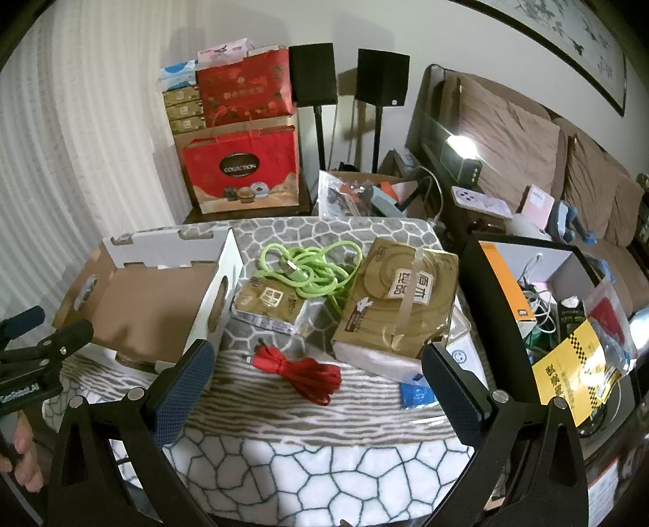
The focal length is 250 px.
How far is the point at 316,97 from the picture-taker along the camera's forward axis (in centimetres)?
65.6

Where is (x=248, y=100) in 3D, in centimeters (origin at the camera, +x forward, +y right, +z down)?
(57.8, -20.0, -48.7)

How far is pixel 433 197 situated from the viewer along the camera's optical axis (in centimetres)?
69.8

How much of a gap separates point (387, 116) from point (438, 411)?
1109mm

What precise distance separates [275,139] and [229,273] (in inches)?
18.84

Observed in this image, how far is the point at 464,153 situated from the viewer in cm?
50.0

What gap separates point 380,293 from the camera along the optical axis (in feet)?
0.710

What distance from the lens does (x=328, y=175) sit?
765 mm

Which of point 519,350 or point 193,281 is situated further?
point 193,281

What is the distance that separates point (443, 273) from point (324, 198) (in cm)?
52.5

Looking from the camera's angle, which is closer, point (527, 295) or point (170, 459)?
point (170, 459)

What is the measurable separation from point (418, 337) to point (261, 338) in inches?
6.22

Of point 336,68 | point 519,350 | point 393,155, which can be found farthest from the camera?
point 393,155

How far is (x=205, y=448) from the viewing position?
0.165 metres

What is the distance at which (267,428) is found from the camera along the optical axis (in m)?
0.185

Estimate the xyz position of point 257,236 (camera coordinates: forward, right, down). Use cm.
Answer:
(36.6, -9.2, -4.9)

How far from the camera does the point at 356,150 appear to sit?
3.489ft

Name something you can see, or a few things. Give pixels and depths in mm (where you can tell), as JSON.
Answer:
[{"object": "small blue packet", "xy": [418, 393], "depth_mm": 198}, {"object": "green cable", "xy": [312, 267]}, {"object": "large gold tissue pack", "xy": [402, 308], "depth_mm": 195}, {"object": "black bin", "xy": [540, 300]}, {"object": "small gold tissue pack", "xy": [272, 304], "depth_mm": 255}, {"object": "sofa", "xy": [527, 138]}]
